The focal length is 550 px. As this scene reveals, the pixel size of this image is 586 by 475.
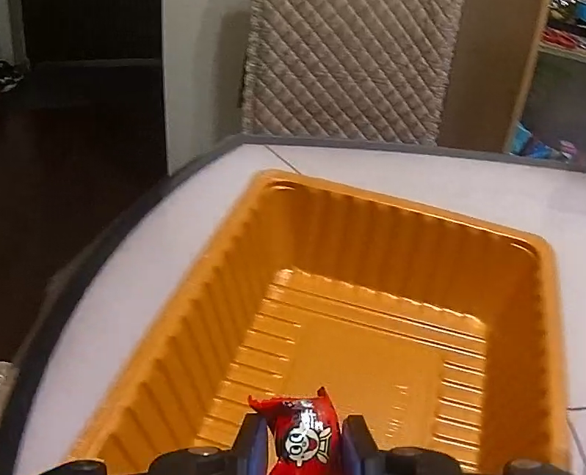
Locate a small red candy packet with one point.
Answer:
[301,446]

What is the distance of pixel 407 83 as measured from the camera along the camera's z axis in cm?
114.2

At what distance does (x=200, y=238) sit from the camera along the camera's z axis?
17.37 inches

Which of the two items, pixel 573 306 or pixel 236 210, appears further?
pixel 573 306

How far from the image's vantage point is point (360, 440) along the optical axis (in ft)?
0.397

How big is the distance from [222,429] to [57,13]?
2992 mm

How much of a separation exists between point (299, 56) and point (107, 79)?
1.864 metres

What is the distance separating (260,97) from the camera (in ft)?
3.764

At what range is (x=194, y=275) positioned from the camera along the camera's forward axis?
302 mm

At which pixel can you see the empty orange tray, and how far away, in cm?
[180, 307], 28.1 cm

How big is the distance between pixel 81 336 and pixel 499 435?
274 millimetres

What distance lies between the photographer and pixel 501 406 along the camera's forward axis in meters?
0.295

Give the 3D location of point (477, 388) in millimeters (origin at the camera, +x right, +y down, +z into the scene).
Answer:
(120, 96, 331)

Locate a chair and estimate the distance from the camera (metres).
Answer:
(356, 43), 1.098 metres

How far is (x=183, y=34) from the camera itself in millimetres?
1312

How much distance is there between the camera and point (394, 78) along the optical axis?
3.723ft

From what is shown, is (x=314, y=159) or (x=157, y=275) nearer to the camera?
(x=157, y=275)

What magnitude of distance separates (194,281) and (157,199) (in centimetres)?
20.3

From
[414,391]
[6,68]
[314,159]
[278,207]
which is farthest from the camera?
[6,68]

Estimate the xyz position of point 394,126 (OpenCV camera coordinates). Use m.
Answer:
(0.224, -0.251, 1.193)
